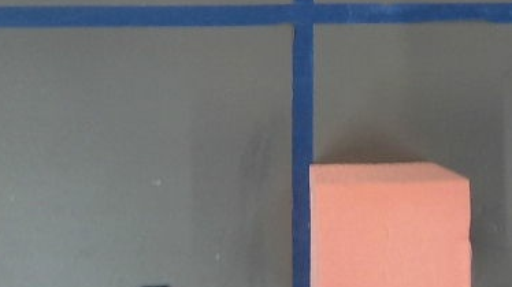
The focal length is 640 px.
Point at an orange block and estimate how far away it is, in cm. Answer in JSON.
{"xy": [389, 223], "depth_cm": 23.9}
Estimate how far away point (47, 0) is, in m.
0.299
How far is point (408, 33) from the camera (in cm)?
30.3
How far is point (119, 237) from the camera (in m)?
0.297
